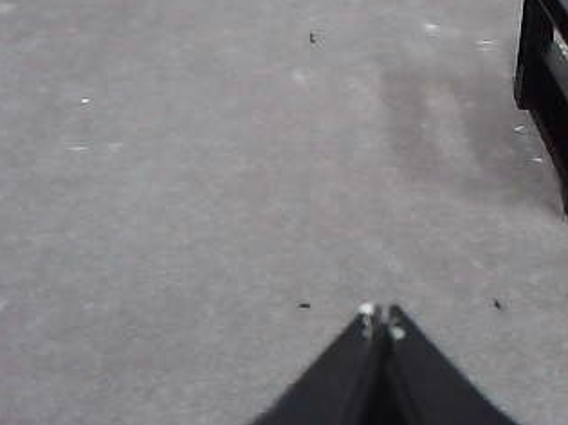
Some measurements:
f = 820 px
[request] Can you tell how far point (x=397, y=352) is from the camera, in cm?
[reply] 11.1 cm.
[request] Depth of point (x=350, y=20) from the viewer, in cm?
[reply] 53.0 cm.
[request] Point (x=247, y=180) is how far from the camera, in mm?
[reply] 383 mm.
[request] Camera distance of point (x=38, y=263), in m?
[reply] 0.344 m.
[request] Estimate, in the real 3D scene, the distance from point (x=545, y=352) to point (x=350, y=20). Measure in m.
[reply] 0.308 m.
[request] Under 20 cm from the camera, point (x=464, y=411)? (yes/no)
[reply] Yes.
